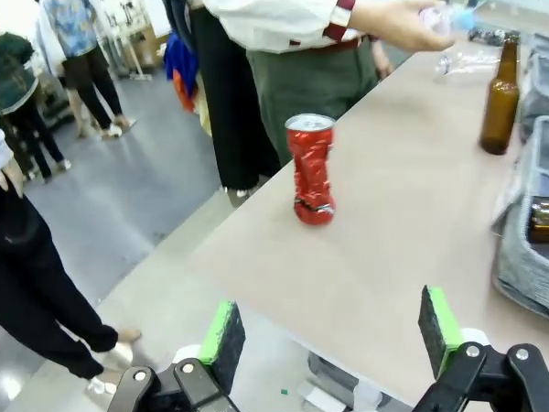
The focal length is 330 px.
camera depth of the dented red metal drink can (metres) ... 0.36
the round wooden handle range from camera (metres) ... not in frame
